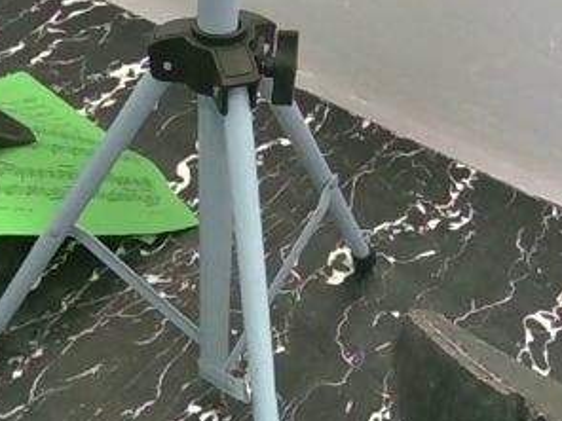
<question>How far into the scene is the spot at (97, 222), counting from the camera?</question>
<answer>24.9in</answer>
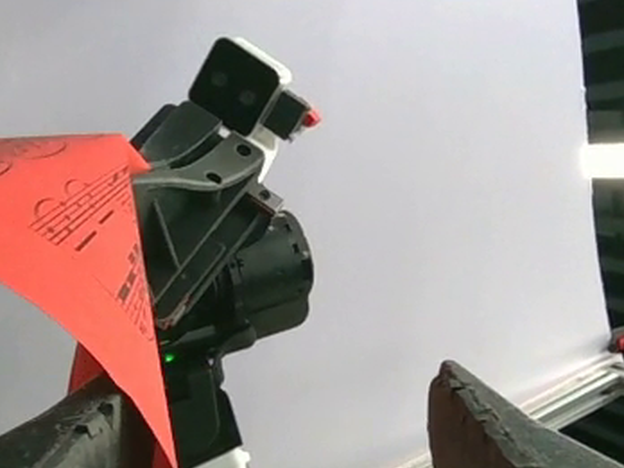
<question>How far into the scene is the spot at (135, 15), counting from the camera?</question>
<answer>29.3in</answer>
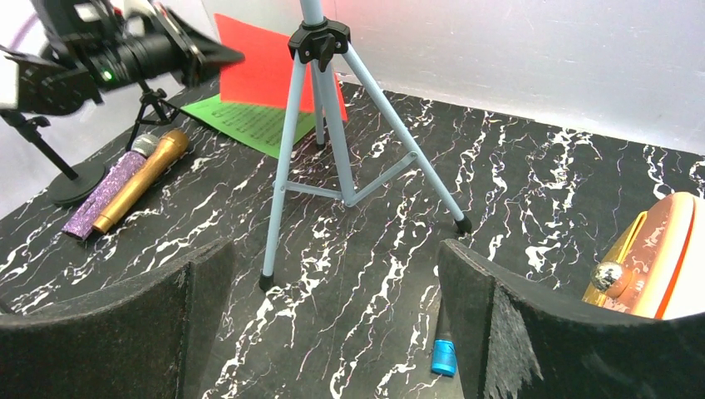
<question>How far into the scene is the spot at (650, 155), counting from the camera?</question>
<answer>22.4in</answer>
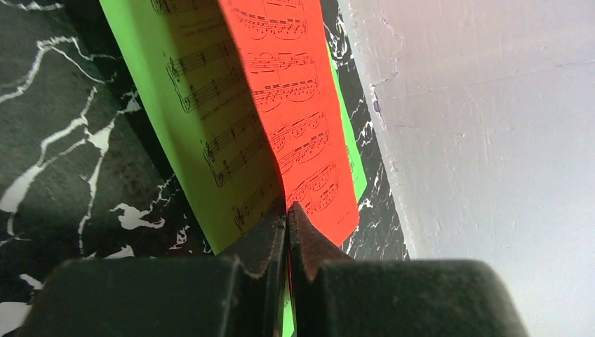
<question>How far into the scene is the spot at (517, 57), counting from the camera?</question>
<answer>11.6in</answer>
